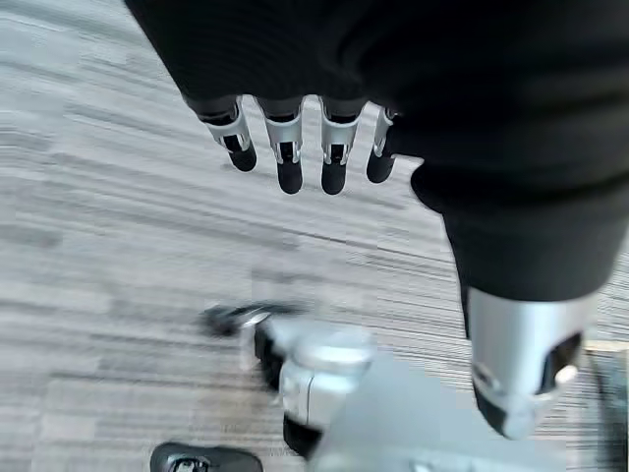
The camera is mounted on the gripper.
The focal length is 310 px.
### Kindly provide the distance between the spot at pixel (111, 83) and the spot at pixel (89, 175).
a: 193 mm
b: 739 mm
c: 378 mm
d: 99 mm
a

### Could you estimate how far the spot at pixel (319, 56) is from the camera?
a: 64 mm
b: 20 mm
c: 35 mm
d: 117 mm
a

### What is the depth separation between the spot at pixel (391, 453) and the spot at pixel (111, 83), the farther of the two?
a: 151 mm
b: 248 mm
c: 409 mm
c

